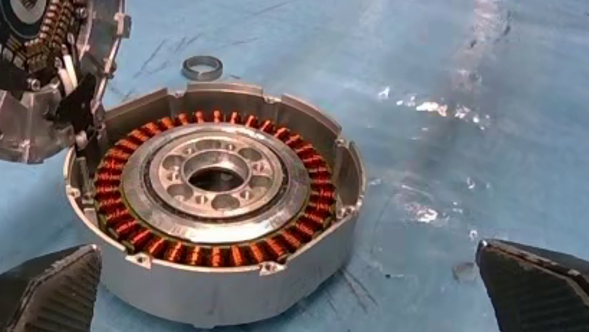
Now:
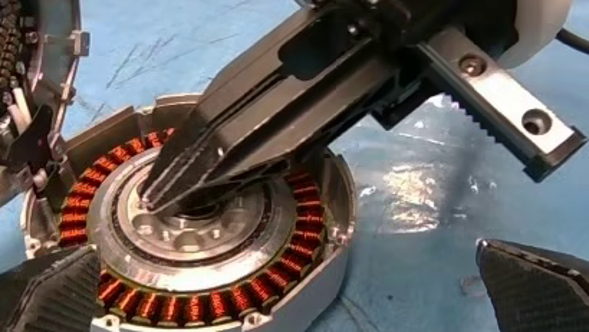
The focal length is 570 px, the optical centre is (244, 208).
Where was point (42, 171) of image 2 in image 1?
[83, 133]
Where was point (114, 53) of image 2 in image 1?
[143, 47]
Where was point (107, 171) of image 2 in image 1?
[139, 142]
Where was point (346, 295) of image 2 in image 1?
[348, 271]
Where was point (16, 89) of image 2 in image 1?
[66, 56]
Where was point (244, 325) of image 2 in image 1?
[262, 270]
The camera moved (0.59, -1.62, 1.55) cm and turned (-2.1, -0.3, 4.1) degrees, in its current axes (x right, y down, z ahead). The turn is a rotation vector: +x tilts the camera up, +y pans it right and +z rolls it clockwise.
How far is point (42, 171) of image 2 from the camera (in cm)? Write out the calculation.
In image 1: (83, 133)
Lens distortion: small
With the camera's turn undone = (83, 133) rotated by (2.1, 0.3, -4.1) degrees = (80, 123)
Disparity in y = 123 - 171 = -48 px
Pixels from centre = 123 - 208 = -85 px
Depth = (focal length × move down - pixels from centre × move ahead) / disparity = (570 × (-1.62) - (-85) × 1.55) / (-48) = (-923.4 - (-131.75)) / (-48) = -791.65 / (-48) = 16.5 cm
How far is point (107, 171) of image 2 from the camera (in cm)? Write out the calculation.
In image 1: (139, 142)
Lens distortion: small
With the camera's turn undone = (139, 142) rotated by (2.1, 0.3, -4.1) degrees = (136, 128)
Disparity in y = 128 - 171 = -43 px
Pixels from centre = 128 - 208 = -80 px
Depth = (focal length × move down - pixels from centre × move ahead) / disparity = (570 × (-1.62) - (-80) × 1.55) / (-43) = (-923.4 - (-124)) / (-43) = -799.4 / (-43) = 18.6 cm
